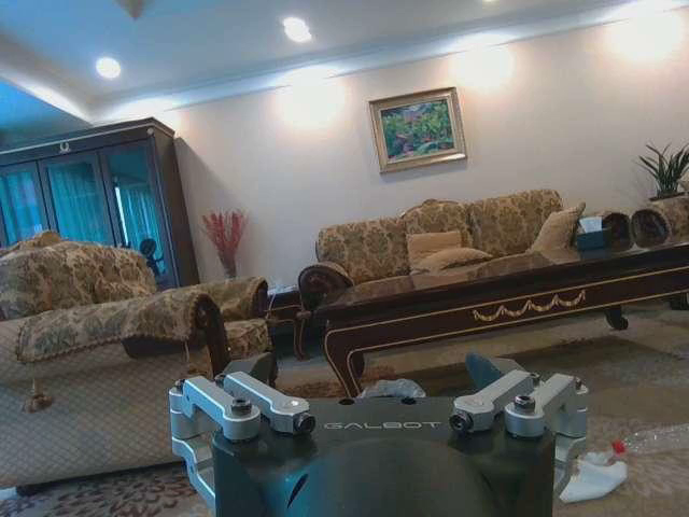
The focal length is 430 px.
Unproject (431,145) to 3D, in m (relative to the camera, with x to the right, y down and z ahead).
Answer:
(0.760, -1.062, 3.797)

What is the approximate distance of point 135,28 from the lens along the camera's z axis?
2.970 m

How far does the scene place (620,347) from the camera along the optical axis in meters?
2.087

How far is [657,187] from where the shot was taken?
3.743 metres

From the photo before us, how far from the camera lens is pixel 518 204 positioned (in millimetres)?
3483

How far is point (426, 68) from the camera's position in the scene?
3790 mm

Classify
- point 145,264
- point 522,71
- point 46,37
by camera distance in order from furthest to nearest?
point 522,71 > point 46,37 > point 145,264

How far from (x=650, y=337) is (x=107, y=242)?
12.531ft

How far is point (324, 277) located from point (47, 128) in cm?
303.3

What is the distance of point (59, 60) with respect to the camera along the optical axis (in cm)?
318.8

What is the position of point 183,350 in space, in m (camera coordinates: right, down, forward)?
(-0.564, 0.299, 1.465)

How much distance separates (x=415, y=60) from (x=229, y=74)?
167.9cm

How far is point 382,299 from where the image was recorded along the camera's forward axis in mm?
1669

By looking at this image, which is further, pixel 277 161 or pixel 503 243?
pixel 277 161

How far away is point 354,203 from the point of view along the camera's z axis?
383.1cm

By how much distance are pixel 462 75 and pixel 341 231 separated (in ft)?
5.866

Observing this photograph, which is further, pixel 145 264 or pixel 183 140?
pixel 183 140

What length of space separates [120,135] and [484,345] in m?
3.216

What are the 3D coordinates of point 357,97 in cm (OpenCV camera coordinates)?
(10.4, -150.4, 381.3)

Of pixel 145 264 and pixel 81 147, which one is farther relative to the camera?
pixel 81 147

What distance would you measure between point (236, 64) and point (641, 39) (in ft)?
11.781

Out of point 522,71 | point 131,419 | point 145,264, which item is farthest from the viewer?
point 522,71

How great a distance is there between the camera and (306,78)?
382.2 cm
